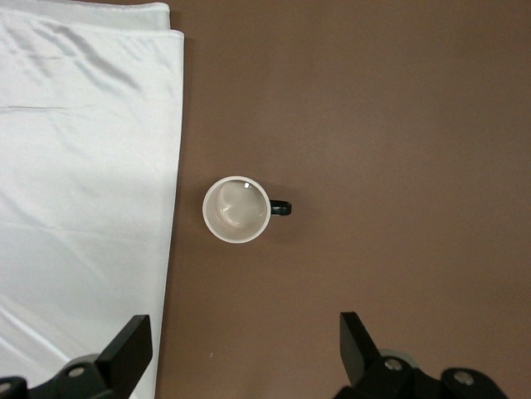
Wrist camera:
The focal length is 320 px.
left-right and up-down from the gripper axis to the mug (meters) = left 0.033 / up 0.005
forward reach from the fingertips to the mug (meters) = 0.367
